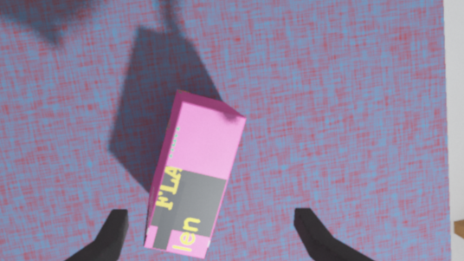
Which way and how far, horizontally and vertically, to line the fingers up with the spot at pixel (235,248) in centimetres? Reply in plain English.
In the plane perpendicular to the gripper's axis, the tool must move to align with the spot at pixel (235,248) by 3.3 cm to the right and 12.1 cm down.
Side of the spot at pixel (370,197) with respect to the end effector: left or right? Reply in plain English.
The lateral correction needed for the spot at pixel (370,197) is to the right.
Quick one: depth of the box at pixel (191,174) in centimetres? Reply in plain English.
Along the camera's viewing axis, the box is 21.0 cm out.
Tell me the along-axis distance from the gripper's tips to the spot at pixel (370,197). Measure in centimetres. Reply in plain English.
Ignoring sideways offset, the spot at pixel (370,197) is ahead of the fingertips along the tool axis by 14.8 cm.
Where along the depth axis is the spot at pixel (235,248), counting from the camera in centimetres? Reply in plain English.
The photo places the spot at pixel (235,248) at a depth of 31.3 cm.
